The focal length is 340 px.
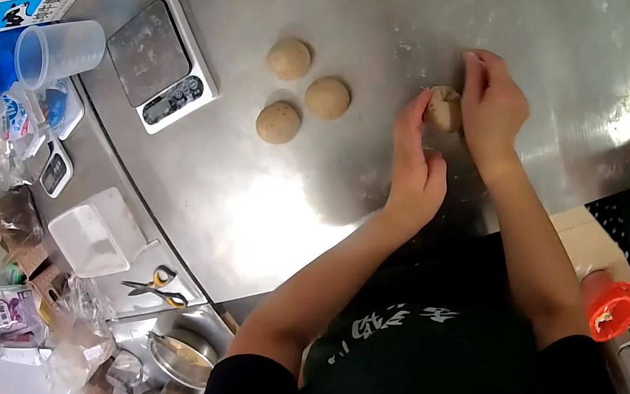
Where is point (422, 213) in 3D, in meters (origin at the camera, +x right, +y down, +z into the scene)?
(0.113, 0.017, 0.348)

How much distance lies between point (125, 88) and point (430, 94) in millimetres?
420

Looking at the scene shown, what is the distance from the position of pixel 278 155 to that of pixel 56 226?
513mm

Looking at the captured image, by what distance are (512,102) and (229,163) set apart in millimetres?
386

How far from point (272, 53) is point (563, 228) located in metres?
1.375

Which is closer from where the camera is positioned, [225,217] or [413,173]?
[413,173]

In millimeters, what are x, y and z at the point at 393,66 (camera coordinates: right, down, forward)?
(95, -162, 393)

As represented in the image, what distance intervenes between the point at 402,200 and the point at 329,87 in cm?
15.3

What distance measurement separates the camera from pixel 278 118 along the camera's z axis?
410 mm

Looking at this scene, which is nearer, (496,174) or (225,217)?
(496,174)

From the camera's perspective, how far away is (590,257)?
1132mm

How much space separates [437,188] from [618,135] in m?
0.307

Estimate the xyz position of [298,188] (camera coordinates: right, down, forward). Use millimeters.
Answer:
(-24, -12, 494)

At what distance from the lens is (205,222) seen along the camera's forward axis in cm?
55.4

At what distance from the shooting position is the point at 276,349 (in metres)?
0.331

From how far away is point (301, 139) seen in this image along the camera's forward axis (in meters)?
0.457

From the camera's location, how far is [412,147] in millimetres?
336

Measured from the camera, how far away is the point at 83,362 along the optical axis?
2.392 feet

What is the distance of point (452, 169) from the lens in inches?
16.83

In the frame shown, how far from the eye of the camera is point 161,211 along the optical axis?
56.5cm
